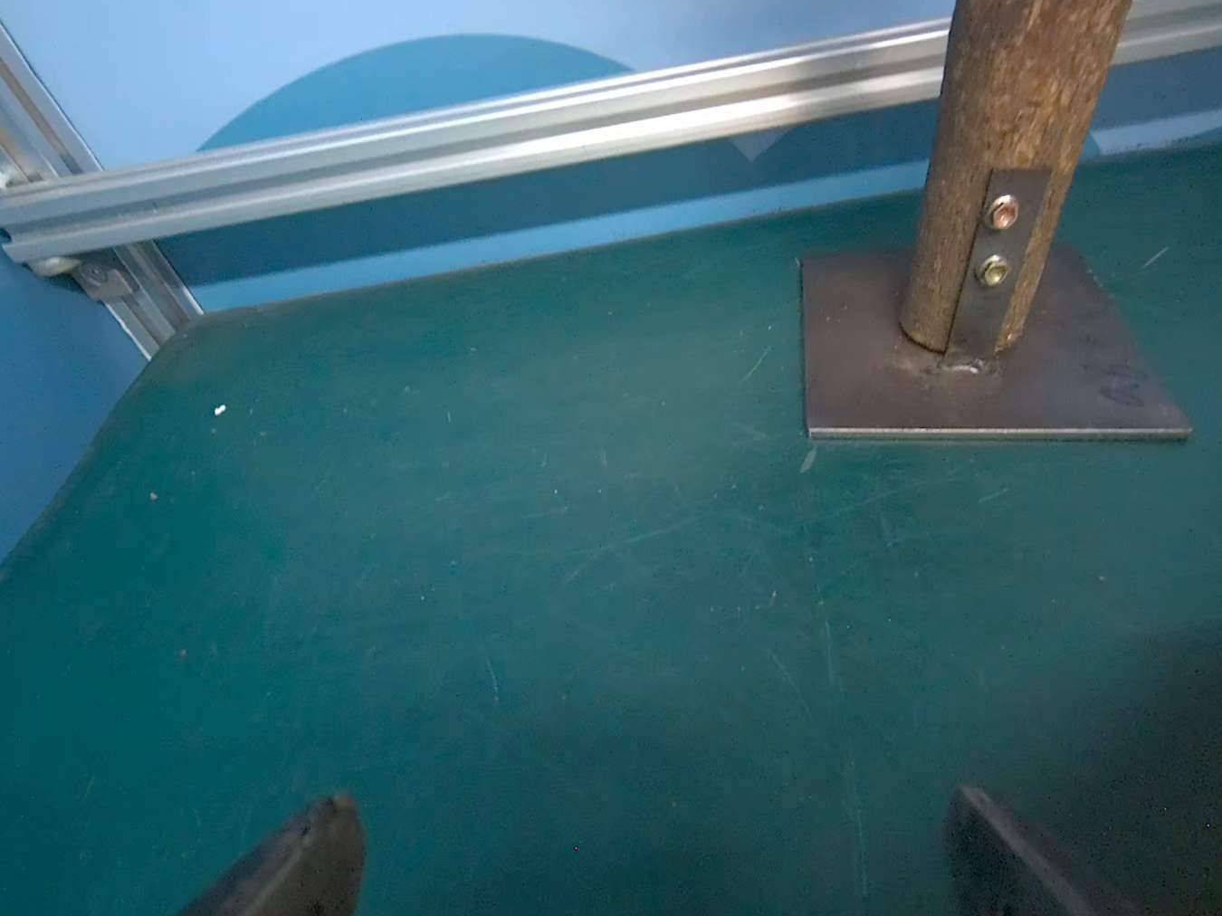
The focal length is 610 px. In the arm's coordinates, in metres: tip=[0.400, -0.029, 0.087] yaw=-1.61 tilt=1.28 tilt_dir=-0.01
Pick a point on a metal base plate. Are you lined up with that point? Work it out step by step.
Metal base plate: at (1074, 385)
Where the gripper would land if it went straight down: (696, 913)
Error right in the image ~ 0.161 m
Error up in the image ~ 0.157 m
Image right, in the arm's axes = (cos(yaw), sin(yaw)) = (cos(-1.61), sin(-1.61)) = (-0.039, -0.999)
Image up, in the arm's axes = (-sin(yaw), cos(yaw)) = (0.999, -0.039)
Move = error right * image right + error up * image up = 0.161 * (-0.039, -0.999) + 0.157 * (0.999, -0.039) = (0.151, -0.167) m
Target = tip + move = (0.400, -0.029) + (0.151, -0.167) = (0.551, -0.196) m
Length of the move = sqrt(0.151**2 + (-0.167)**2) = 0.225 m
Lined up (within 0.02 m)? 0.225 >= 0.02, so no
